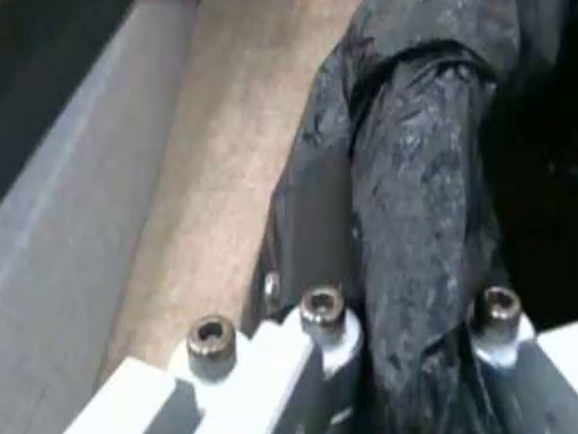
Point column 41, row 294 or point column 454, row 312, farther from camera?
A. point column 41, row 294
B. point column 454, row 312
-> A
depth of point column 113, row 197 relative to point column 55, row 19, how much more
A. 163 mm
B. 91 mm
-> B
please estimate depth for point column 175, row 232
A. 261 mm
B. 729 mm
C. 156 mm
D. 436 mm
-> B
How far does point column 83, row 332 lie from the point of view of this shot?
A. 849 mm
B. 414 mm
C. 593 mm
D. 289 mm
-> C
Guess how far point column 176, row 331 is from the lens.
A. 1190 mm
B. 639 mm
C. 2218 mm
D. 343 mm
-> B
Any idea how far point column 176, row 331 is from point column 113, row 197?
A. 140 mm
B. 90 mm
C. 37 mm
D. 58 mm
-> A
